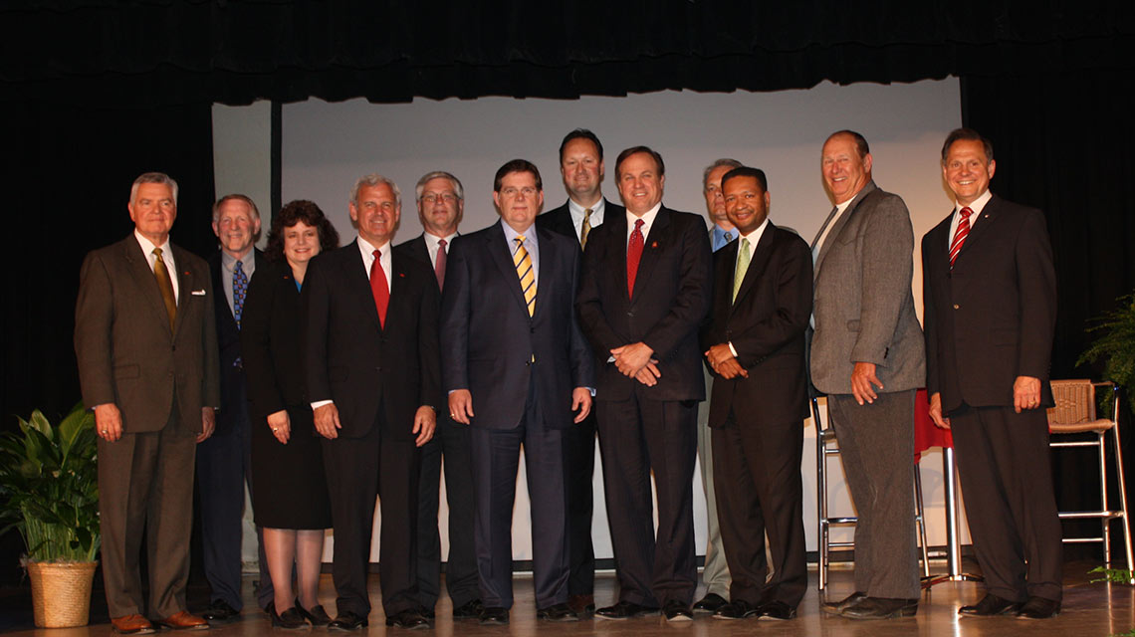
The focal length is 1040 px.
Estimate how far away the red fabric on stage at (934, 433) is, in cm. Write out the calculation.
Edge pixels: (919, 389), (919, 462)
Real span ≈ 34.9 cm
Apparent span = 462 - 389 = 73 px
Depth = focal length · real span / apparent span = 1040 · 34.9 / 73 = 497.2 cm
